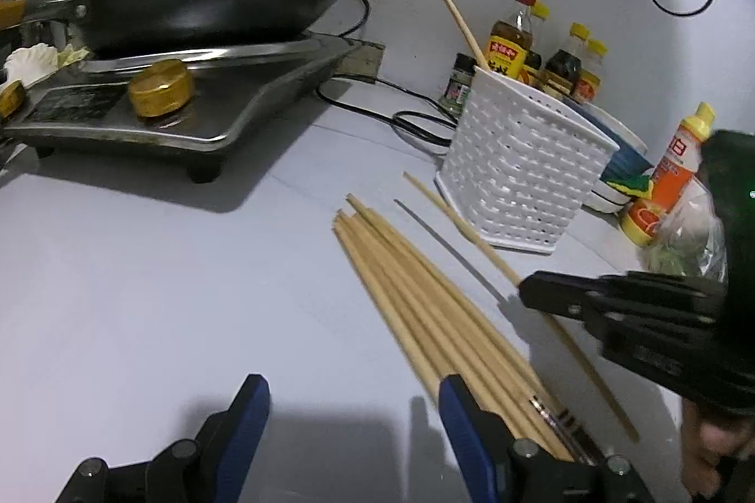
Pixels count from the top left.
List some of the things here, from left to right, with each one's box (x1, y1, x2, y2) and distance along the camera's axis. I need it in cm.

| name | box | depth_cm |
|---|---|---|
| wooden chopstick | [403, 172, 640, 442] | 23.5 |
| white plastic basket | [436, 70, 617, 253] | 19.1 |
| small spice jar | [439, 53, 477, 118] | 45.2 |
| glass sauce bottle | [537, 23, 590, 101] | 37.9 |
| glass sauce bottle | [572, 39, 608, 103] | 37.8 |

